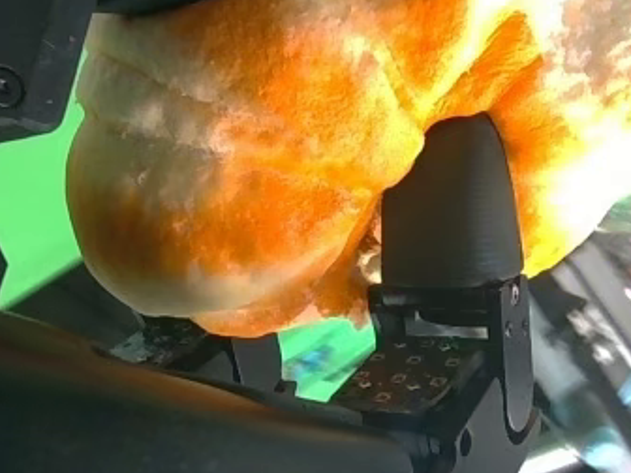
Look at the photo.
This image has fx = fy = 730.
Of the surface at (455, 207) and the surface at (331, 380), the shallower in depth is the surface at (455, 207).
The camera is separated from the surface at (59, 151) by 43.0 centimeters.
From the viewpoint of this photo, the surface at (451, 216) is 11.1 centimeters away.
The depth of the surface at (17, 188) is 43.6 centimeters.
In the real scene, the surface at (59, 151) and the surface at (331, 380) are separated by 77.6 centimeters, point to point.
